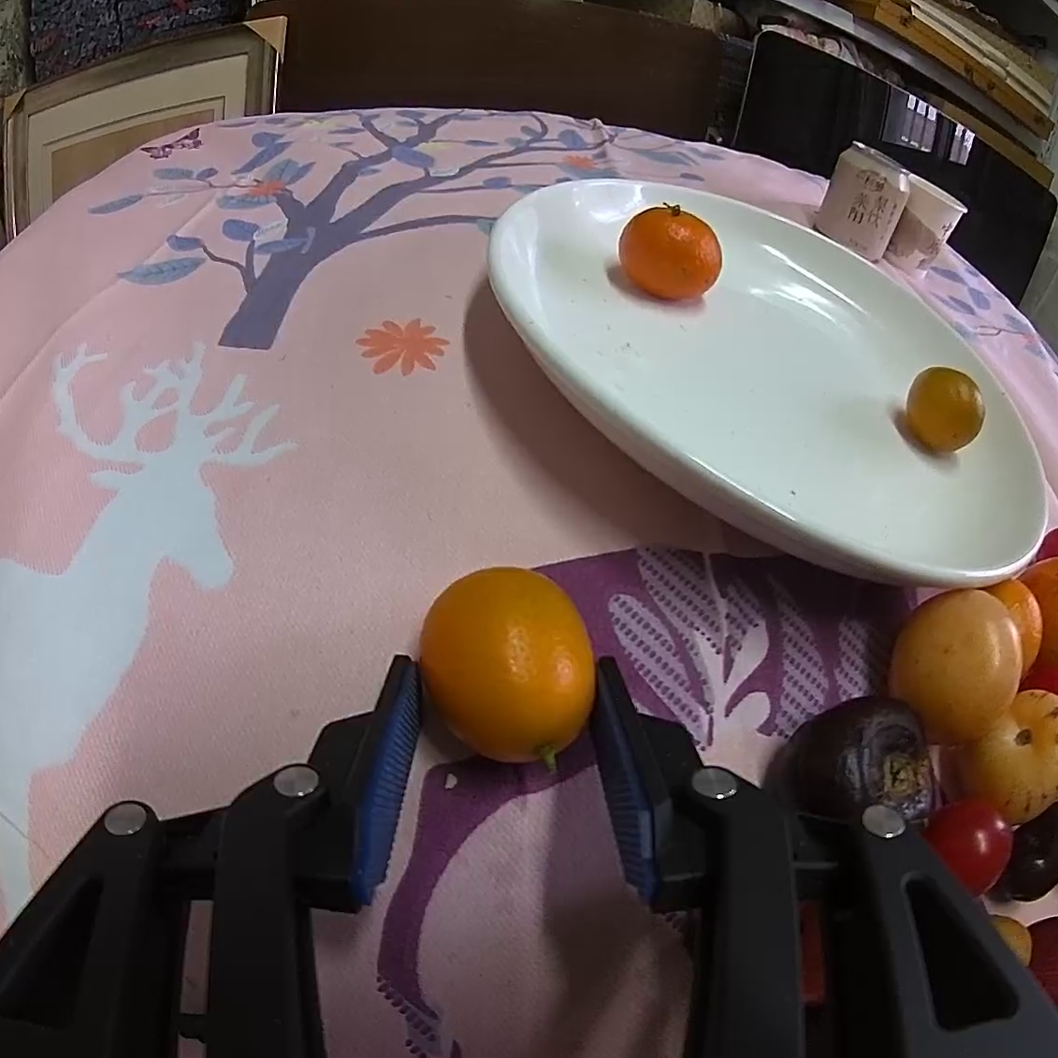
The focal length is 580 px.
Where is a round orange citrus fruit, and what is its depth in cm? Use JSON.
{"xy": [506, 663], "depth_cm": 10.2}
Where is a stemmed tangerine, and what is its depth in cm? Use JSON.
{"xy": [671, 253], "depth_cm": 20.9}
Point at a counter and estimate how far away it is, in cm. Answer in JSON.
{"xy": [40, 441], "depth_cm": 14.8}
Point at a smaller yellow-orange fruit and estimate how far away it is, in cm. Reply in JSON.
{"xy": [944, 408], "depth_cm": 17.9}
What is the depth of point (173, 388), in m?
0.18
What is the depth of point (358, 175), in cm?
30.1
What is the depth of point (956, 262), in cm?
40.4
